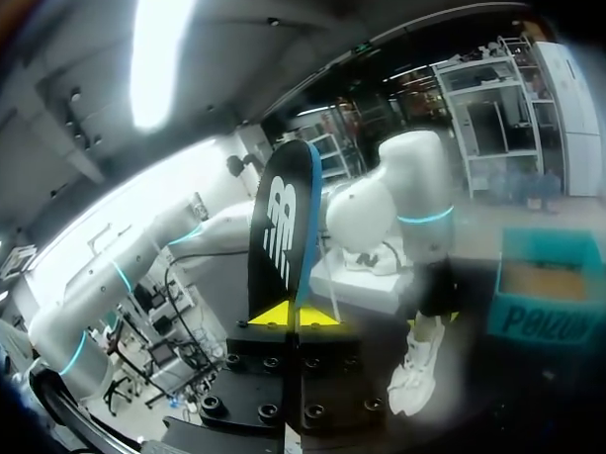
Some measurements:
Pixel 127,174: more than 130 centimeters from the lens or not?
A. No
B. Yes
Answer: B
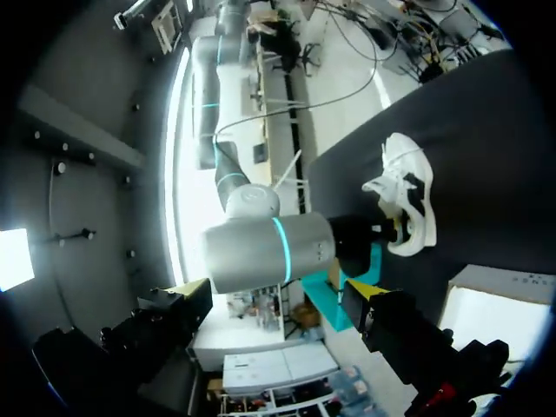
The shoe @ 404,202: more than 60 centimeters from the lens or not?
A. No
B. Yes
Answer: A
